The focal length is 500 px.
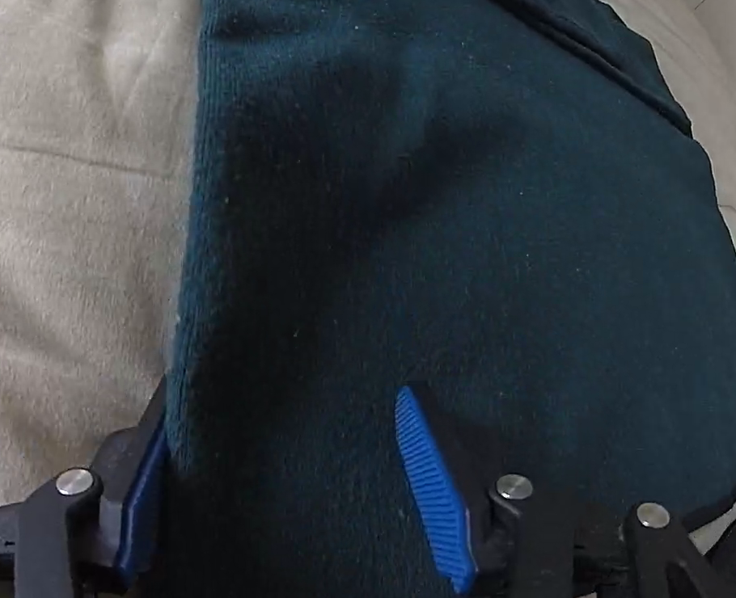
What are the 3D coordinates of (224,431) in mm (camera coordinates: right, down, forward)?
(-31, 30, 105)

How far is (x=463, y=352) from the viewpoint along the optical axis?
153 millimetres

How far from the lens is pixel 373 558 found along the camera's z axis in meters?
0.114

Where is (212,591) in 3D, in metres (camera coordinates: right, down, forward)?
(-0.032, 0.067, 0.094)

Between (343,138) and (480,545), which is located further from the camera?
(343,138)

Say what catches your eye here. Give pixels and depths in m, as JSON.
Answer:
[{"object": "dark teal garment", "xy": [416, 187], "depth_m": 0.168}]

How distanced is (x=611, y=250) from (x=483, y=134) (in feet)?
0.299

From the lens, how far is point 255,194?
128mm

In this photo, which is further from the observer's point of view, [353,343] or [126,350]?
[353,343]

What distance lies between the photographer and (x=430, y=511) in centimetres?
8.8

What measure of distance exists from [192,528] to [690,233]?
35.1 centimetres

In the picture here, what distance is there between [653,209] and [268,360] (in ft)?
0.895

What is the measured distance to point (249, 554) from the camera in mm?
101

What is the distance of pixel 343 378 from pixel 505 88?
7.10 inches

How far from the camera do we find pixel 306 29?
0.552 ft

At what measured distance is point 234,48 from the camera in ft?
0.476

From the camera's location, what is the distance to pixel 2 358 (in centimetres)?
8.9

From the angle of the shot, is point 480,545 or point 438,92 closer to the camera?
point 480,545
